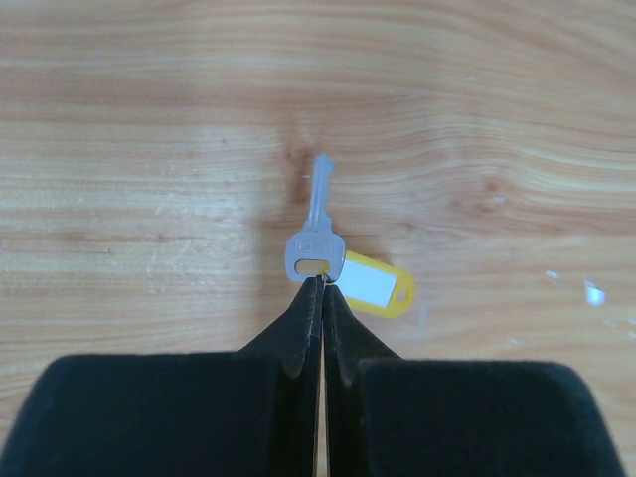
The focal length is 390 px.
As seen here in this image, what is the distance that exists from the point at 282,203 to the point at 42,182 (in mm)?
103

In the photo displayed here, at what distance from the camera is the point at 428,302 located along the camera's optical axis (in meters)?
0.19

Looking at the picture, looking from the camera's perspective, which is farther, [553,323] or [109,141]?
[553,323]

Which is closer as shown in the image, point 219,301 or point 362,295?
point 362,295

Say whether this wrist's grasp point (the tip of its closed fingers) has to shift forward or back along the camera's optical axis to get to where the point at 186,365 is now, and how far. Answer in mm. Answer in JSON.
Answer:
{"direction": "back", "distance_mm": 115}

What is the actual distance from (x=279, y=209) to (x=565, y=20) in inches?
6.01

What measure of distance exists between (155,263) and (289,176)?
73 millimetres

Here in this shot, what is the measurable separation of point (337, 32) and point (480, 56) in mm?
64

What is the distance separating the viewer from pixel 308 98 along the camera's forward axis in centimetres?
16.7

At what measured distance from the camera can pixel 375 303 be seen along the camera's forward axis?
164 mm

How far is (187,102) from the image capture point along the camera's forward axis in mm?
163

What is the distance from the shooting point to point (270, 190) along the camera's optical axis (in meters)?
0.17

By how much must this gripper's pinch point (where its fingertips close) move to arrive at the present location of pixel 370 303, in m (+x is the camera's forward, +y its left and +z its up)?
(0.015, -0.020, -0.007)

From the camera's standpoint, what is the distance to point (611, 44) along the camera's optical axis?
17.5 centimetres

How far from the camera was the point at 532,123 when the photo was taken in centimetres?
17.9

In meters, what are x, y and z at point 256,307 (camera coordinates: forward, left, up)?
(0.186, 0.032, -0.031)

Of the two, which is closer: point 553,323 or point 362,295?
point 362,295

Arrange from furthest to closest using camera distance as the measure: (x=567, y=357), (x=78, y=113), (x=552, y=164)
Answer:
(x=567, y=357)
(x=552, y=164)
(x=78, y=113)

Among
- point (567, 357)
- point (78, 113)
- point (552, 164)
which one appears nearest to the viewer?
point (78, 113)

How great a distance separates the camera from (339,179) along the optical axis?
17.6cm

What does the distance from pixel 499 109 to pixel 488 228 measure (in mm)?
55

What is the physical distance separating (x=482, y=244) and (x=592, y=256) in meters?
0.06

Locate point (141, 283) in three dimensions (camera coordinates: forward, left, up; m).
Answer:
(0.178, 0.084, -0.019)

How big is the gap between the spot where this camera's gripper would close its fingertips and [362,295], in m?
0.02

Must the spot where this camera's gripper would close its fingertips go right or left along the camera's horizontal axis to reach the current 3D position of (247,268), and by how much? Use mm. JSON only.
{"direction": "left", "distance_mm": 35}

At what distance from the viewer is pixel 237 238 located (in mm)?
177

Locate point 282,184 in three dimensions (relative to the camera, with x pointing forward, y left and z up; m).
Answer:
(0.174, 0.019, 0.026)
